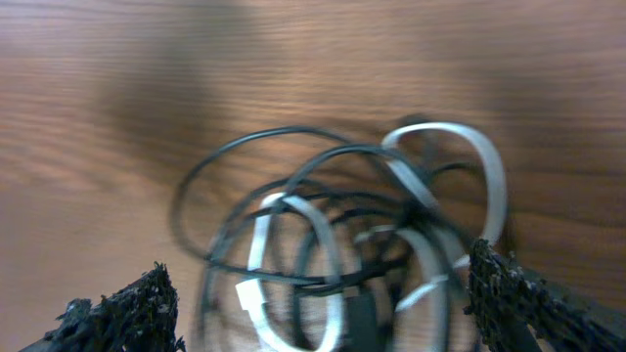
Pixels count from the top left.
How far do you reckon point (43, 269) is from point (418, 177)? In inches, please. 12.1 in
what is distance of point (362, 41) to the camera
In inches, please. 10.1 in
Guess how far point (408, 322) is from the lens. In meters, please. 0.187 m
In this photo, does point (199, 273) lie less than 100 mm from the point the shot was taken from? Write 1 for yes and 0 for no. 0
